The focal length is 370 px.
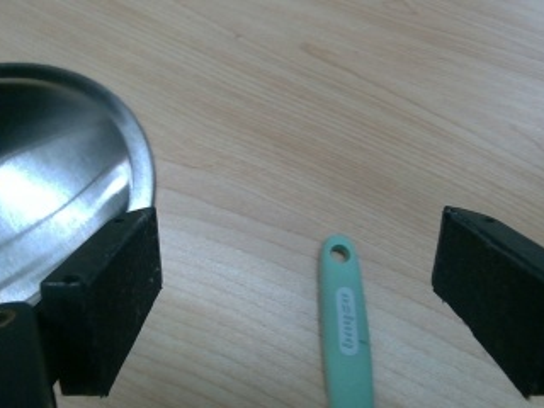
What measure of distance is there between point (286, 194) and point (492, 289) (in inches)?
3.87

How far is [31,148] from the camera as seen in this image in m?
0.17

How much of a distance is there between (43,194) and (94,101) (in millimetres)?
50

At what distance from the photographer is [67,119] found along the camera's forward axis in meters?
0.17

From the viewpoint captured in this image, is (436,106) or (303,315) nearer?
(303,315)

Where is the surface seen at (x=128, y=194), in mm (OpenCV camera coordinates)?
(-62, -4, 159)

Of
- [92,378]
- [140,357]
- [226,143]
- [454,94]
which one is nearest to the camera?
[92,378]

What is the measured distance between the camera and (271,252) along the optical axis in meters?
0.15

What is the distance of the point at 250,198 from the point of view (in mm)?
164

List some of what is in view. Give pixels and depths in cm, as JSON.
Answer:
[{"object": "mint-green handle", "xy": [347, 327], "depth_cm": 13.7}]

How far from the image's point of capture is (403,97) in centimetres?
19.1

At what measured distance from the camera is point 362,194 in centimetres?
16.8

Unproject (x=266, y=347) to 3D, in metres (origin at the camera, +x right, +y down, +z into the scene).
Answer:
(-0.002, 0.055, 0.140)

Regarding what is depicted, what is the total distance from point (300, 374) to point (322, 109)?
12.1 cm

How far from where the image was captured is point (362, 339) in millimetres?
136

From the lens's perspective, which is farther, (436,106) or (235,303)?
(436,106)

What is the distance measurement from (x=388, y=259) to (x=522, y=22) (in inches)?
6.88

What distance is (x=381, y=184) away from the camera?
0.17 m
